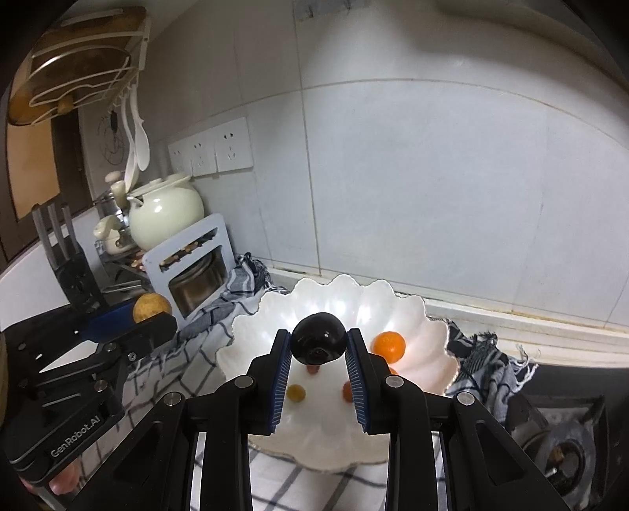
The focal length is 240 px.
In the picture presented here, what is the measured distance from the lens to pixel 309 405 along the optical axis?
0.26 m

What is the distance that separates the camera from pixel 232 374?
254mm

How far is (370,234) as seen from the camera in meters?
0.35

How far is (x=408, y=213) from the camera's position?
30.4 centimetres

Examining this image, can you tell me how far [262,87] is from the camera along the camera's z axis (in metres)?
0.28

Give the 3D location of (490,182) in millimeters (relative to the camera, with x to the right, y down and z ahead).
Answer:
(212, -108, 228)

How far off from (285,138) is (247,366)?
323mm

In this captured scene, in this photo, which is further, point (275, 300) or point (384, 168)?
point (275, 300)

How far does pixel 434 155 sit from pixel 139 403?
53.0cm

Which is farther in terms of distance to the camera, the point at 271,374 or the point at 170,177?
the point at 170,177

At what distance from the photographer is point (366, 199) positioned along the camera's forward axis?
0.32m

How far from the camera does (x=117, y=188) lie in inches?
11.08

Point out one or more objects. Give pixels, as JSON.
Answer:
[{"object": "knife block", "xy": [75, 275]}, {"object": "gas hob", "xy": [566, 444]}]

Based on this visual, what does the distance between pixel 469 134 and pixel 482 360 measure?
28.0 centimetres

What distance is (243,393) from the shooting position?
7.1cm

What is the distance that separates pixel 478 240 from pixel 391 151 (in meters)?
0.17

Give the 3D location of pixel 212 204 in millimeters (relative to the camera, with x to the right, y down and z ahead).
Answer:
(-223, -137, 462)

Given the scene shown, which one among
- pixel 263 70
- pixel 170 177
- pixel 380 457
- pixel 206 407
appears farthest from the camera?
pixel 170 177
